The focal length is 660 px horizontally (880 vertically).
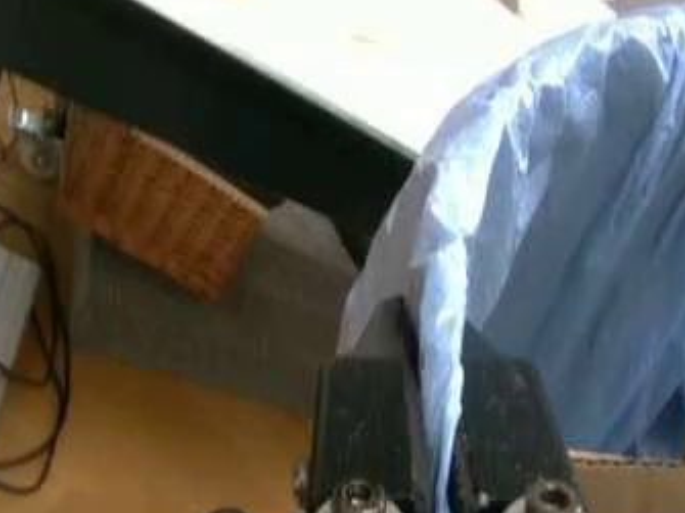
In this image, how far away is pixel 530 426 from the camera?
0.342ft

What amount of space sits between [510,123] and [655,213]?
0.236 feet

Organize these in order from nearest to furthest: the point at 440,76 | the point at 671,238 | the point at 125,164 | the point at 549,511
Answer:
1. the point at 549,511
2. the point at 671,238
3. the point at 440,76
4. the point at 125,164

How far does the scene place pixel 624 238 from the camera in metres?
0.195

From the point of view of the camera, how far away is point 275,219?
1.220 meters

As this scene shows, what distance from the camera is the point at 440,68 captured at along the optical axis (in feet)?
1.229

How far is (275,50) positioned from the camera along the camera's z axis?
0.863 ft

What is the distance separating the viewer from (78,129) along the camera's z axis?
105.2 cm

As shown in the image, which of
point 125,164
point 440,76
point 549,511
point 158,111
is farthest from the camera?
point 125,164

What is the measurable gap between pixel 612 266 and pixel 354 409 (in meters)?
0.124

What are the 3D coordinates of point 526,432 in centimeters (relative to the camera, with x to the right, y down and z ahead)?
(3.0, 2.1, 10.3)

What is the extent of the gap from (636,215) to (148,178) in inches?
36.33

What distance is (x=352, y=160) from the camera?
283mm

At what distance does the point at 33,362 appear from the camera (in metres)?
1.024

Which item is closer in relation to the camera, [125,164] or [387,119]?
[387,119]

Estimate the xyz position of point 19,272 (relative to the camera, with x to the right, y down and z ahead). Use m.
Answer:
(-0.508, 0.021, 1.056)

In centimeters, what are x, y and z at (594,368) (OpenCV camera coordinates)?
(8.4, 2.8, 21.5)

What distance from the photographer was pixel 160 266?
1107 mm

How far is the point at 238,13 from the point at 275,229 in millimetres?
935

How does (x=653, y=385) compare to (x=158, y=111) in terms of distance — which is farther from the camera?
(x=158, y=111)

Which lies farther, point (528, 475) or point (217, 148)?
point (217, 148)

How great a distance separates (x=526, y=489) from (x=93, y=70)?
20.5 centimetres
